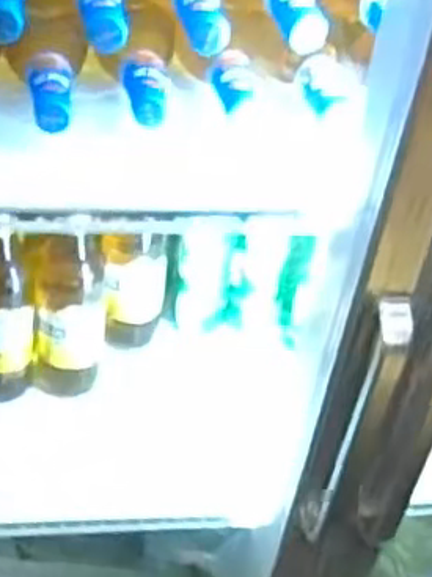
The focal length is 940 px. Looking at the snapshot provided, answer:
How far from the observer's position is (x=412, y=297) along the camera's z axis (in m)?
0.62

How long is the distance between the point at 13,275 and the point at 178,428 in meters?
0.24

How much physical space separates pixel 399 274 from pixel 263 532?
38.3 centimetres

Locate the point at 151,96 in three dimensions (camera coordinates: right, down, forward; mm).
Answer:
(-50, -141, 734)

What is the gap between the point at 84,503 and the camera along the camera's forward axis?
94.0cm

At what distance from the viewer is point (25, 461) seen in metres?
0.96

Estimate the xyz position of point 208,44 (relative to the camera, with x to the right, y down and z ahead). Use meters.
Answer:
(-0.007, -0.169, 0.699)

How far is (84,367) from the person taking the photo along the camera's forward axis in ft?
3.22

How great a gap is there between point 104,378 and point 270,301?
0.21 m

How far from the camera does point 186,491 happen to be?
94.3cm

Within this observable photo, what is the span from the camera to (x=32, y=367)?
1.01m

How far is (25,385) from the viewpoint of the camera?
1.00 m

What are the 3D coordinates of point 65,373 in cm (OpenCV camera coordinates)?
(-16.5, 9.3, 101.6)

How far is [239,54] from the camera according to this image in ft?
2.57

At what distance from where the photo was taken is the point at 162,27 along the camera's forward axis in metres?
0.79
